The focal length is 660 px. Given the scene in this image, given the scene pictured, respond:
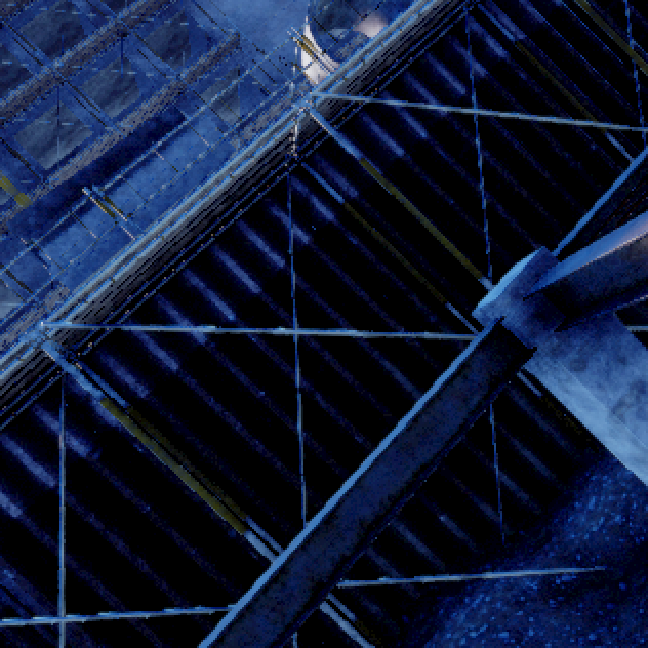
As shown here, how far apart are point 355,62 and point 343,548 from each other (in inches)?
249

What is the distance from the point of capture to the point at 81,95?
3261cm

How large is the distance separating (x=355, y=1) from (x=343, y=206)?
4295mm

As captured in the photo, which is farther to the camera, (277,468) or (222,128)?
(222,128)

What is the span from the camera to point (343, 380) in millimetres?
9146

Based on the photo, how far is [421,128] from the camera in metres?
9.93

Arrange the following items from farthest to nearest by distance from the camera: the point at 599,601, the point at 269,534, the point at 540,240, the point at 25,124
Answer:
the point at 25,124, the point at 540,240, the point at 269,534, the point at 599,601

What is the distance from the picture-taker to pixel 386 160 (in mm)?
9923

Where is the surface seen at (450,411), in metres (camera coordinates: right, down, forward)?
(1.00, 0.67, 4.96)

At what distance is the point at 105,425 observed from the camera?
8766mm

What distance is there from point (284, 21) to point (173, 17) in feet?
18.7

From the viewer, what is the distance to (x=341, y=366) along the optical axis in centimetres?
915

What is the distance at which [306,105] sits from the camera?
8015mm

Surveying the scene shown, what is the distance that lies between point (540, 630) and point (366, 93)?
7.60 meters

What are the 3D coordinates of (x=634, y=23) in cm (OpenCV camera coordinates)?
(540, -518, 1079)

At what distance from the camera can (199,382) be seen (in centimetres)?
896

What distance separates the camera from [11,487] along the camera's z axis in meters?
8.57

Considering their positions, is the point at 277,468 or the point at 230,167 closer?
the point at 230,167

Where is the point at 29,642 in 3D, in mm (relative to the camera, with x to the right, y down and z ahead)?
(-6421, 7142, 15502)

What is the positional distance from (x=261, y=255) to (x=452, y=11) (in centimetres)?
509

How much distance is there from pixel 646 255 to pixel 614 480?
5.49 meters

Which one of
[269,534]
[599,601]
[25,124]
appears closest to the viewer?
[599,601]

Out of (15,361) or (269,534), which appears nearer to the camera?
(15,361)
